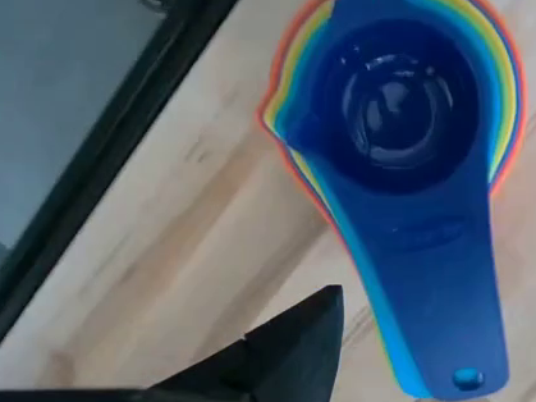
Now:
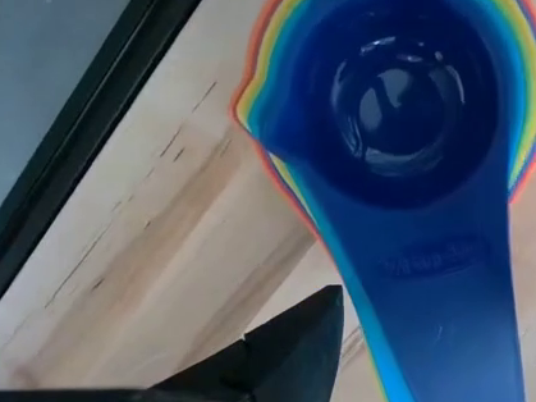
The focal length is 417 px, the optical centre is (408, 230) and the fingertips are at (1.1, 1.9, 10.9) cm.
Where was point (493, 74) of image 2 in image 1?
[473, 83]
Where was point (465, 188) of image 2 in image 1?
[449, 180]
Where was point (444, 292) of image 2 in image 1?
[437, 264]
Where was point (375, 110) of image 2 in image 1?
[377, 115]
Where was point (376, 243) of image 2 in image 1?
[379, 223]
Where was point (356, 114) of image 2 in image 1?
[363, 118]
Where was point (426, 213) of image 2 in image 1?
[419, 198]
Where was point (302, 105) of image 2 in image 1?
[320, 110]
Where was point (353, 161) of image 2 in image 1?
[361, 157]
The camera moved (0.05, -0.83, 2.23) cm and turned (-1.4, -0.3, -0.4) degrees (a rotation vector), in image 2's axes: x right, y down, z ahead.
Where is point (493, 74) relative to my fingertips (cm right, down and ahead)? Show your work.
In image 1: (473, 83)
Lens distortion: small, but there's too little parallax to triangulate reliably
Estimated depth ≈ 9.8 cm
Right of the camera = (x − centre x) × depth / focal length = (493 − 408) × 9.8 / 417 = 2.0 cm
Down from the camera = (y − centre y) × depth / focal length = (74 − 230) × 9.8 / 417 = -3.7 cm
Offset = (right, down, depth) − fingertips = (2.0, -3.7, 9.8) − (1.1, 1.9, 10.9) = (0.9, -5.6, -1.1) cm
Between the fingers? no
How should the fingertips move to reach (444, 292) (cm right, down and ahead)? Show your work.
In image 1: (437, 264)
Lens distortion: small
With the camera's turn undone = (437, 264) rotated by (1.4, 0.3, 0.4) degrees = (439, 254)
Disparity in y = 254 − 292 = -38 px
Pixels from centre = 254 − 230 = 24 px
Depth = (focal length × move down − pixels from centre × move ahead) / disparity = (417 × (-0.83) − 24 × 2.23) / (-38) = (-346.11 − 53.52) / (-38) = -399.63 / (-38) = 10.5 cm
Right of the camera = (x − centre x) × depth / focal length = (444 − 408) × 10.5 / 417 = 0.9 cm
Down from the camera = (y − centre y) × depth / focal length = (292 − 230) × 10.5 / 417 = 1.6 cm
Offset = (right, down, depth) − fingertips = (0.9, 1.6, 10.5) − (1.1, 1.9, 10.9) = (-0.2, -0.3, -0.4) cm
Between the fingers? yes
